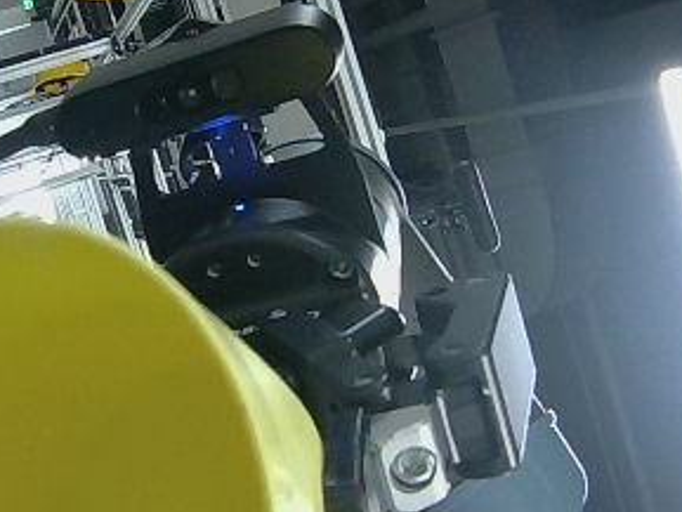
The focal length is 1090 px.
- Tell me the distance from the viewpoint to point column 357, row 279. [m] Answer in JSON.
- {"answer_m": 0.297}
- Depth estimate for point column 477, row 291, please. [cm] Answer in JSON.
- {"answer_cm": 29.7}
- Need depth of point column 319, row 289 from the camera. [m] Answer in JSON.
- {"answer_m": 0.299}
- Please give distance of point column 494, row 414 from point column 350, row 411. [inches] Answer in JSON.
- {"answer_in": 1.2}
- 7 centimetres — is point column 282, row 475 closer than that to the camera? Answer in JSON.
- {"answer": false}
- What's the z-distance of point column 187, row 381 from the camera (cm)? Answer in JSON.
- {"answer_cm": 15.2}
